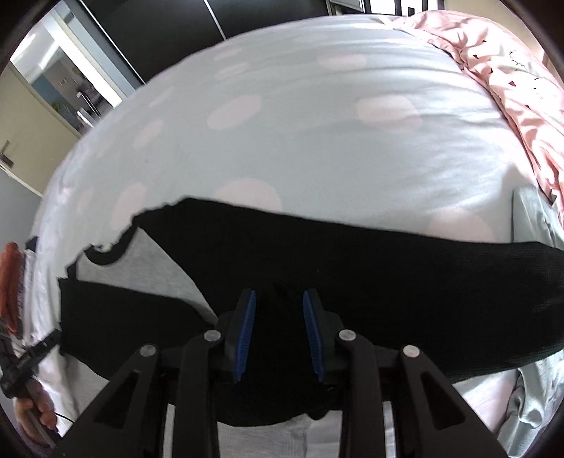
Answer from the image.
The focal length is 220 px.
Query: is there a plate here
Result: No
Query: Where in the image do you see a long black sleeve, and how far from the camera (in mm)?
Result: (387, 264), 127 millimetres
